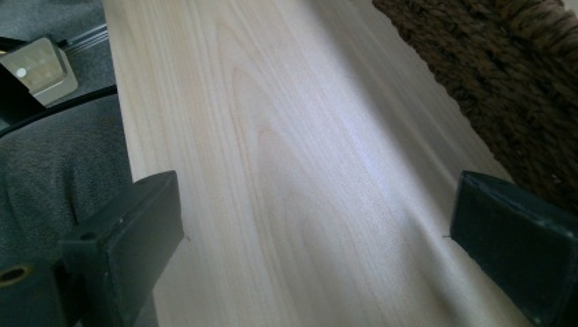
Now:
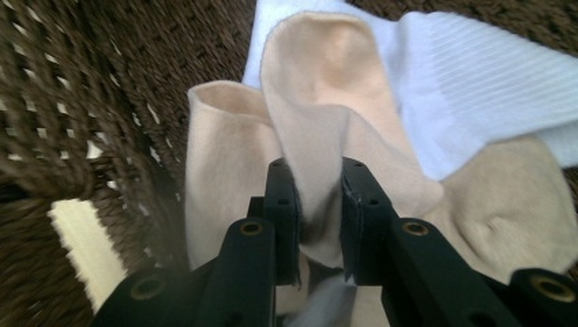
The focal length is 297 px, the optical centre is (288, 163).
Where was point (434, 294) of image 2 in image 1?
on the gripper
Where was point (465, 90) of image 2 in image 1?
out of view
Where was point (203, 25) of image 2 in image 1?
out of view
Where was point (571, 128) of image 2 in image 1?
out of view
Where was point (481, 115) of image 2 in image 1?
out of view
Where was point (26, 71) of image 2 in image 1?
out of view
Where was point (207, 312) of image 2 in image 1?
on the gripper
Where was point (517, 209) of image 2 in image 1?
out of view
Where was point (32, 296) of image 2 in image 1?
on the gripper
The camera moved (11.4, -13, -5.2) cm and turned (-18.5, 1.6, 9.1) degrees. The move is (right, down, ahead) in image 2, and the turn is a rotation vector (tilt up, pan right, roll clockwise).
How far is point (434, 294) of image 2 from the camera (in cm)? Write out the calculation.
Match in image 1: it moves with the camera, so can't triangulate
Depth by eye ≈ 5.0 cm
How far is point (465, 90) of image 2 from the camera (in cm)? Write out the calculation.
Match in image 1: out of view, so can't triangulate
Depth by eye ≈ 13.6 cm
